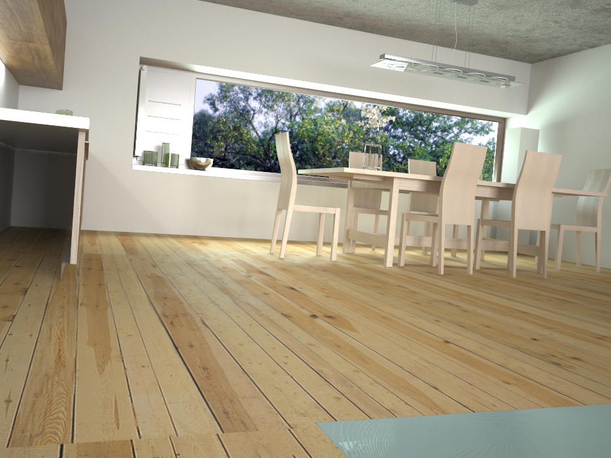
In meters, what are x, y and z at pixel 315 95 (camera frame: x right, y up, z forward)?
(0.12, 1.61, 6.98)

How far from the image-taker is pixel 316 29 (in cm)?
648

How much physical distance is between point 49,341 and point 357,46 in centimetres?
561

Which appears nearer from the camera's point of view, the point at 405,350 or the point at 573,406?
the point at 573,406

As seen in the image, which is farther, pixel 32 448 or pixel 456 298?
pixel 456 298

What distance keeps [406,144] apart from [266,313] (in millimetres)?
5364

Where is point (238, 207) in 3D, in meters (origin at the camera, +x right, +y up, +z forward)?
(-0.73, 0.24, 6.34)

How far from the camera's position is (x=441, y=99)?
7.12 meters

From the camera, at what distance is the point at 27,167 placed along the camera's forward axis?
18.3 feet

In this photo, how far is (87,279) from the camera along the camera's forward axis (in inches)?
118

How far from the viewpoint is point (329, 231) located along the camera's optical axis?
6.74 m

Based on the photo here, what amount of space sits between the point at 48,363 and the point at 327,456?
88 cm

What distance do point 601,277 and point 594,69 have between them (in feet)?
8.81

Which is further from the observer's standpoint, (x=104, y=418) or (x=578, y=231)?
(x=578, y=231)

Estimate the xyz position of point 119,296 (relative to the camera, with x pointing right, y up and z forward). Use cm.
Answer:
(-83, -30, 262)

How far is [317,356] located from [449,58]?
19.7ft

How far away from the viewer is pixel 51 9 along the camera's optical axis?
3.67 meters

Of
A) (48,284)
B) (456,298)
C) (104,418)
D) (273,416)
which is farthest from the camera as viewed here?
(456,298)

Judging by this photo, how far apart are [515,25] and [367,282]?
380cm

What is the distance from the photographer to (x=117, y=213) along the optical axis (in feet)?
19.4

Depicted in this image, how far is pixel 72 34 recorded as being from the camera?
18.4ft

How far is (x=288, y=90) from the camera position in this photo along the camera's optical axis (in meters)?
6.84

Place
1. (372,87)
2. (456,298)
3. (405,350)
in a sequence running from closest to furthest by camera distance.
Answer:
(405,350) → (456,298) → (372,87)
